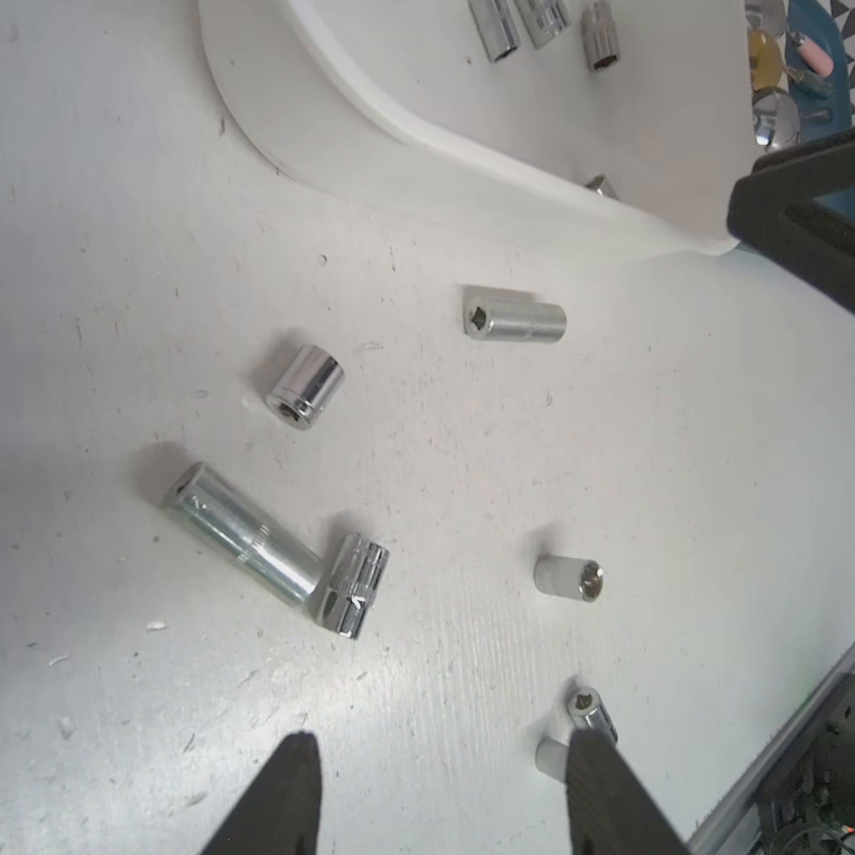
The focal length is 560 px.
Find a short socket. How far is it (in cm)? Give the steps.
Position in the image: (566, 576)
Opposite edges: (534, 574), (603, 583)
Span in pixels = √((603 − 534)² + (583 − 574)²) = 70 px
Real span ≈ 2.9 cm
Distance from the camera = focal length × real span / span in pixels = 560 × 2.9 / 70 = 23.2 cm
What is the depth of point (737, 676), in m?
0.366
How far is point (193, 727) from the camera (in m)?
0.163
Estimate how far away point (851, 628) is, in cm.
50.5
